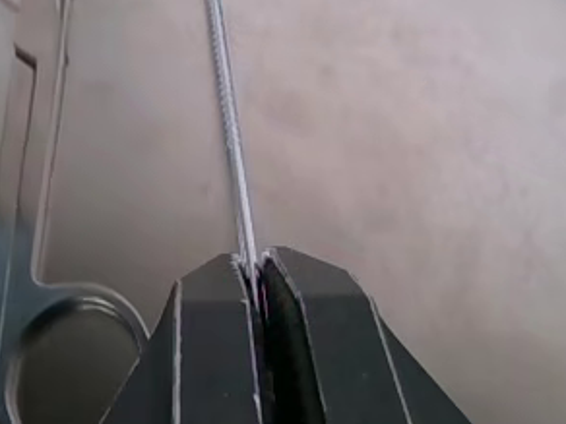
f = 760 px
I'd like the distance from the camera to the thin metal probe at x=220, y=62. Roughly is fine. 132 millimetres.
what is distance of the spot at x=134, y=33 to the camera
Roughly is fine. 134 millimetres.
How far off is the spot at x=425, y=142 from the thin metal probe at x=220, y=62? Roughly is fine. 37 millimetres.
